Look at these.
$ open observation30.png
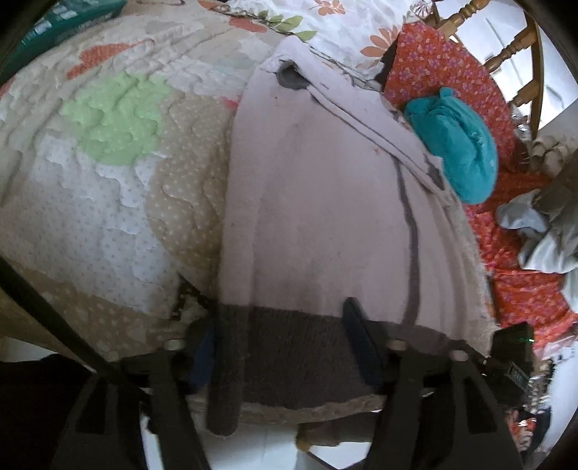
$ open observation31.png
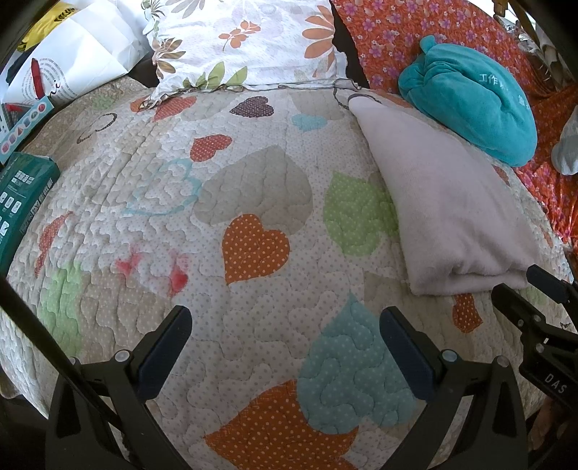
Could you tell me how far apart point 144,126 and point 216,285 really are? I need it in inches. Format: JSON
{"estimate_in": 12.9}
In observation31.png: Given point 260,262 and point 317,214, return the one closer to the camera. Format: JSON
{"estimate": "point 260,262"}
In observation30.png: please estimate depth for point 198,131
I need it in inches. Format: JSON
{"estimate_in": 4.9}
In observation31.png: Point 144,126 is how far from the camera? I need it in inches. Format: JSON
{"estimate_in": 11.2}
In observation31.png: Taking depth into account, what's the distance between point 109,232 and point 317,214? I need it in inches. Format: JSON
{"estimate_in": 8.2}
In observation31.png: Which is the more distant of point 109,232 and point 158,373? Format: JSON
{"estimate": "point 109,232"}
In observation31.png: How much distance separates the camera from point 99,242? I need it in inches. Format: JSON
{"estimate_in": 6.4}
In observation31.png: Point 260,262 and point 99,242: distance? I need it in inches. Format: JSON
{"estimate_in": 6.6}
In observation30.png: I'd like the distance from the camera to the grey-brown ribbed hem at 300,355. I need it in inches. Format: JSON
{"estimate_in": 4.5}
